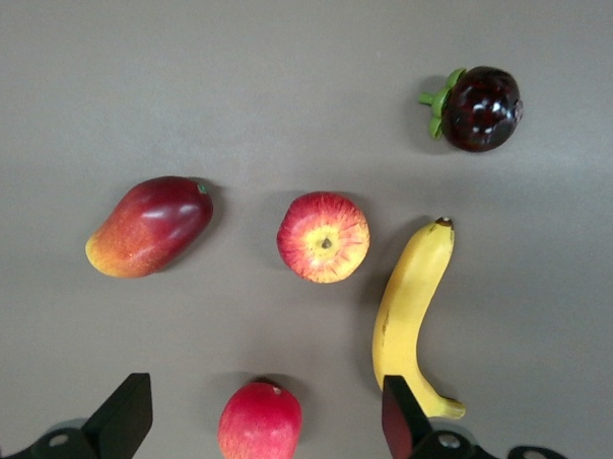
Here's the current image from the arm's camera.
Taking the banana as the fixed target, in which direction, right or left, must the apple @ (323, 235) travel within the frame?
right
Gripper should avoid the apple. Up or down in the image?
down
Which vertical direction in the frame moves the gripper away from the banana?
down
